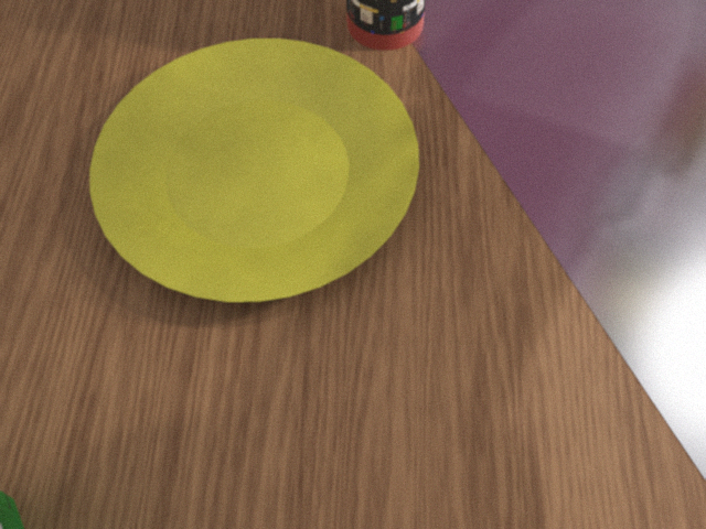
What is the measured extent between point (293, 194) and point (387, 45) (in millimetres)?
145

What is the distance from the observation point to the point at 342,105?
0.553m

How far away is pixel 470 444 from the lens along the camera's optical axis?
442 mm

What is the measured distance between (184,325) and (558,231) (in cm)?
23.8

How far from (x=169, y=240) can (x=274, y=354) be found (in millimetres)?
99

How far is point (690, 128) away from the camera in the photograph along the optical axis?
549 mm

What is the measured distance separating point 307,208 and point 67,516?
0.227 m

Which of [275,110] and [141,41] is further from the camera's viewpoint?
[141,41]

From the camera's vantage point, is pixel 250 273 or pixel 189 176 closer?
pixel 250 273

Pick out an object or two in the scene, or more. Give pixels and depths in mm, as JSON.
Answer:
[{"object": "plate", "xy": [254, 170], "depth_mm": 534}]

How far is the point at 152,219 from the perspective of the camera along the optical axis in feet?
1.668

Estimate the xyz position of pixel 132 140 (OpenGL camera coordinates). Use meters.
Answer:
(-0.146, 0.082, -0.537)

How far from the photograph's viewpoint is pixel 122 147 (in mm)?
532

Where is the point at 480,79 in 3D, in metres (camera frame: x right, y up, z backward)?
(0.091, 0.131, -0.575)

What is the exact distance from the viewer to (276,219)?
0.513m

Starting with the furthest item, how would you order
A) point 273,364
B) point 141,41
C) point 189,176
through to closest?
1. point 141,41
2. point 189,176
3. point 273,364

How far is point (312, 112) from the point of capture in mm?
557

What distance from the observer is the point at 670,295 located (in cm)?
48.5
